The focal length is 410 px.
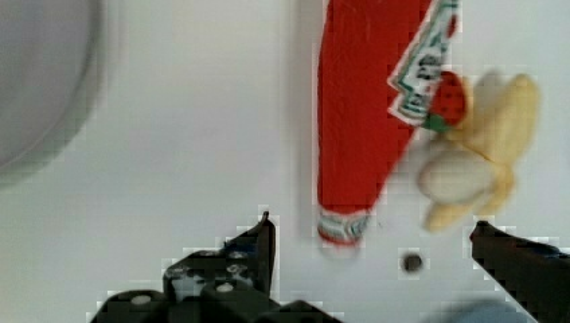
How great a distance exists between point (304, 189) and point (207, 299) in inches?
7.09

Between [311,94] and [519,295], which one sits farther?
[311,94]

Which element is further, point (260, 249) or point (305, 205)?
point (305, 205)

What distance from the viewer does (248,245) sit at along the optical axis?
0.426ft

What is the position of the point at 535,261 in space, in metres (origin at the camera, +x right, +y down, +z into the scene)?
(0.076, 0.032, 0.129)

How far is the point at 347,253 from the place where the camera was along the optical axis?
0.272 meters

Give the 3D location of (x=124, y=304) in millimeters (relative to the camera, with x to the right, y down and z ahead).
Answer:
(-38, 34, 95)

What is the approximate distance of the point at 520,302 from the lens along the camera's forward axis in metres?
0.139

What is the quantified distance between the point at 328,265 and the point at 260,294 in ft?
0.586

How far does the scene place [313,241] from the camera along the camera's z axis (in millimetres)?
273

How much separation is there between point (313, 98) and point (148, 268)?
160 mm

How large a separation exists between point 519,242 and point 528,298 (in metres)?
0.018

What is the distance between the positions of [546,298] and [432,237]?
5.88 inches

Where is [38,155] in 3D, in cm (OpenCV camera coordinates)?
(-17.5, -0.1, 28.9)

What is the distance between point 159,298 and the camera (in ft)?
0.319

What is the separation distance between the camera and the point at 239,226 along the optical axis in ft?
0.911

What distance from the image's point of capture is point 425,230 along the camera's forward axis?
10.70 inches

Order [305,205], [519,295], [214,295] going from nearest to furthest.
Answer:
[214,295]
[519,295]
[305,205]

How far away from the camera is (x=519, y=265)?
13.7cm

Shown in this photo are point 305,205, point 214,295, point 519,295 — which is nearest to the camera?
point 214,295

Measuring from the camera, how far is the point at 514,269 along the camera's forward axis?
0.141 meters

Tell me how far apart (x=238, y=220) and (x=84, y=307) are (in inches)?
4.73
